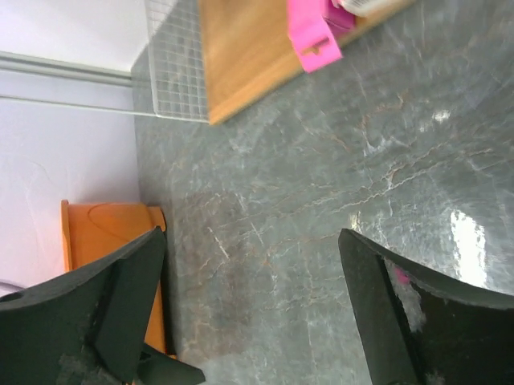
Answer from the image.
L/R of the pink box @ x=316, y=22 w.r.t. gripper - Right.
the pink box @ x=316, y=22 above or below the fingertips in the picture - Above.
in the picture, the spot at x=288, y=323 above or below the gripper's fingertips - Below.
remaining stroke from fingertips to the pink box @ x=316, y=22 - 14.7 centimeters.
